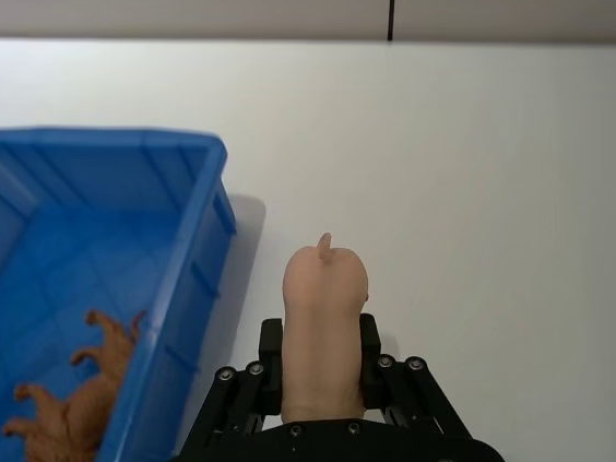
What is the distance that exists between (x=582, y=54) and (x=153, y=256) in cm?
39.1

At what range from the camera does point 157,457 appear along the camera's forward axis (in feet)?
0.686

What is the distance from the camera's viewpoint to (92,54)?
443 millimetres

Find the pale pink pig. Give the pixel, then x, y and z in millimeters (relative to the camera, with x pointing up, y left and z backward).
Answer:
[324, 310], at (-28, -6, -153)

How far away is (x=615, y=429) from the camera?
0.711 ft

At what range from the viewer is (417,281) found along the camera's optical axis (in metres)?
0.271

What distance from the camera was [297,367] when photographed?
149mm

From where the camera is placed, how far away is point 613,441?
0.214 m

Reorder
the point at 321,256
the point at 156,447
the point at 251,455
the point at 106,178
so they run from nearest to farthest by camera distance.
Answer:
the point at 251,455 < the point at 321,256 < the point at 156,447 < the point at 106,178

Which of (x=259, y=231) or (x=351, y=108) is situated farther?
(x=351, y=108)

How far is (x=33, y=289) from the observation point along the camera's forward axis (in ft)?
0.944

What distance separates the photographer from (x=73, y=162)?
27.7 centimetres

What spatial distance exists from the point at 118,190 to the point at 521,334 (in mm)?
274

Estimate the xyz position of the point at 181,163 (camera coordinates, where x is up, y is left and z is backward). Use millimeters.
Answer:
(42, 78, -264)

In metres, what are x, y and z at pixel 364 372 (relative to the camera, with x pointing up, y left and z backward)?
(-0.049, -0.020, -0.151)

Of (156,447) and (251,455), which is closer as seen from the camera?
(251,455)

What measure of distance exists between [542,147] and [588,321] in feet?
0.443

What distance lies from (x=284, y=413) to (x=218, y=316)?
133 mm
